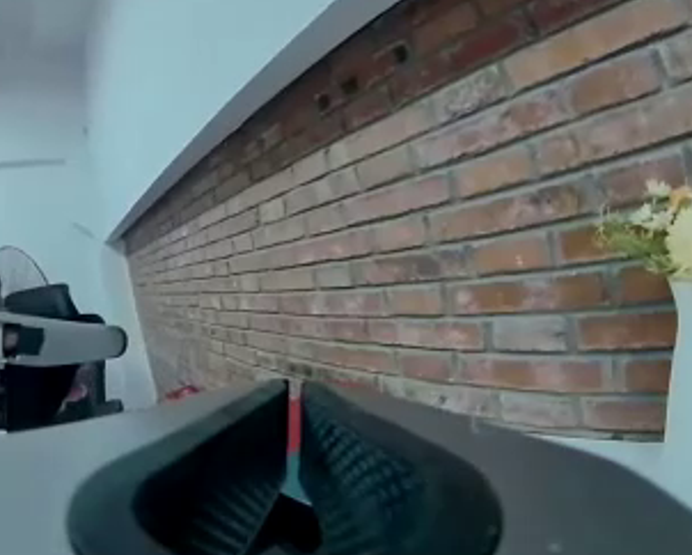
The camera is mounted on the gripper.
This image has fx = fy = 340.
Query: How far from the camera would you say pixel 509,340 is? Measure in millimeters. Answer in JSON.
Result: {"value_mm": 509}
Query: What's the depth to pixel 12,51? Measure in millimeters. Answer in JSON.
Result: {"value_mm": 1644}
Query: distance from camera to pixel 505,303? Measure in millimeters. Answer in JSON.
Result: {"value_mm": 501}
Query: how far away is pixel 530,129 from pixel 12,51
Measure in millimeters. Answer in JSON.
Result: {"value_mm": 3555}
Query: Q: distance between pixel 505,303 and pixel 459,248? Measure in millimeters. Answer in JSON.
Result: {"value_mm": 106}
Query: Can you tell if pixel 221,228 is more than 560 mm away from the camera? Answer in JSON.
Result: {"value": true}
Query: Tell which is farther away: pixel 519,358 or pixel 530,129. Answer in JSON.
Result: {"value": "pixel 519,358"}
